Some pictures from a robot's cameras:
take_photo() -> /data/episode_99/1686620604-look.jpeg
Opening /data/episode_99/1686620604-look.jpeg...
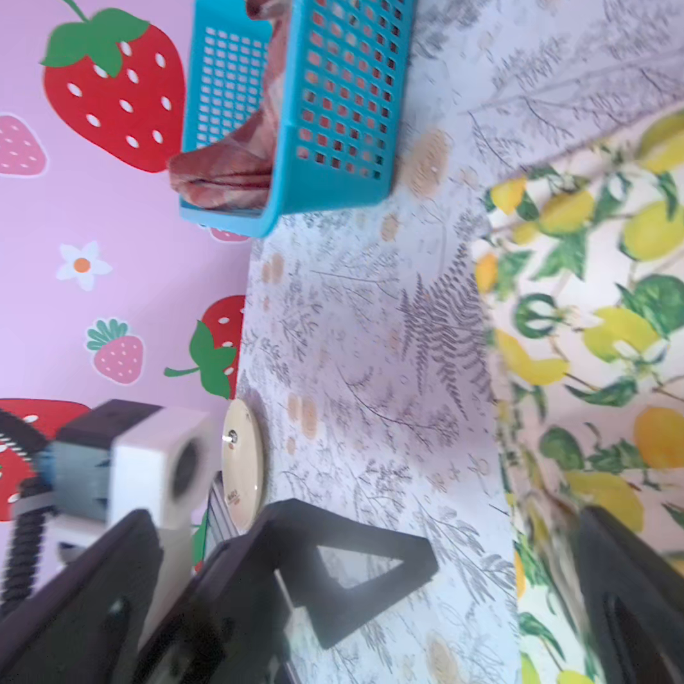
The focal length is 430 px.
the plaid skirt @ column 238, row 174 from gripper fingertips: 0.37 metres
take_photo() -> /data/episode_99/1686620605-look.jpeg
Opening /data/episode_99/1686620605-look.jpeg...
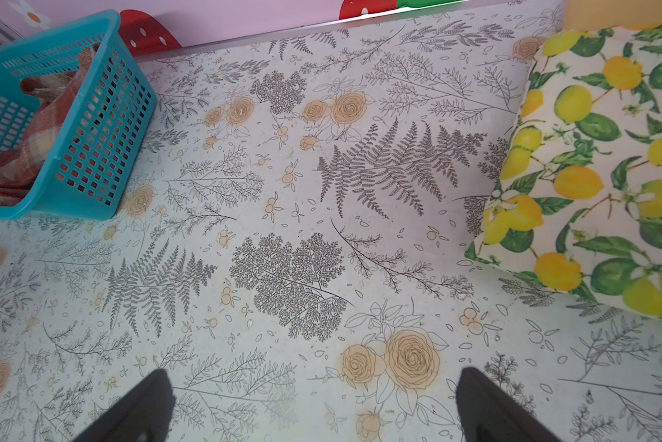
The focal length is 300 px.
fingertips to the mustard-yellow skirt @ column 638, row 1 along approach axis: 0.22 metres
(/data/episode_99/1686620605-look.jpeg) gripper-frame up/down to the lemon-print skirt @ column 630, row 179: 0.03 metres up
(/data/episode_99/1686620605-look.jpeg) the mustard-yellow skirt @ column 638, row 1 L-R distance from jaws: 0.26 metres to the right
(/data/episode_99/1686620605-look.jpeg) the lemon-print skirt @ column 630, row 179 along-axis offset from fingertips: 0.11 metres
